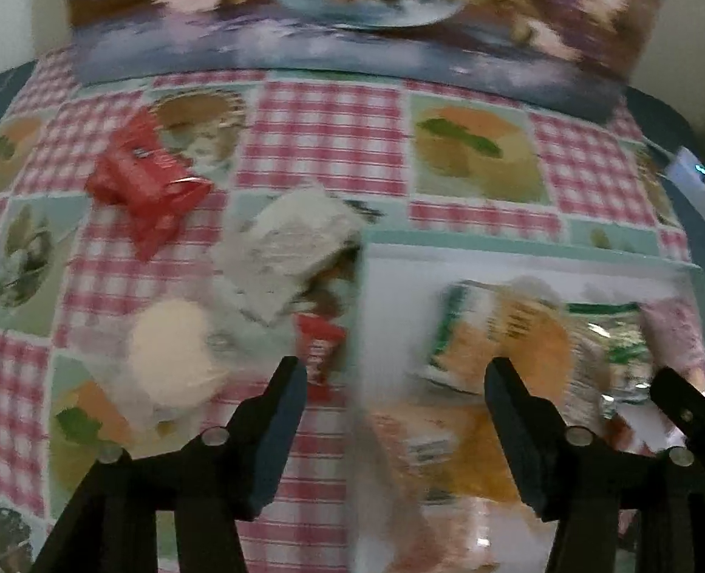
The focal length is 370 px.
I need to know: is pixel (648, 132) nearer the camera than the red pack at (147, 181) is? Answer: No.
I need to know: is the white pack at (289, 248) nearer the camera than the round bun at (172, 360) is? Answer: No.
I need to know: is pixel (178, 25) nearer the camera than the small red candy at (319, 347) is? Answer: No.
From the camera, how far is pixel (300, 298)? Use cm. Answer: Approximately 22.1 cm.
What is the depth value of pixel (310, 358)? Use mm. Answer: Approximately 193 mm.
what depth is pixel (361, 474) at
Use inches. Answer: Approximately 7.0 in.
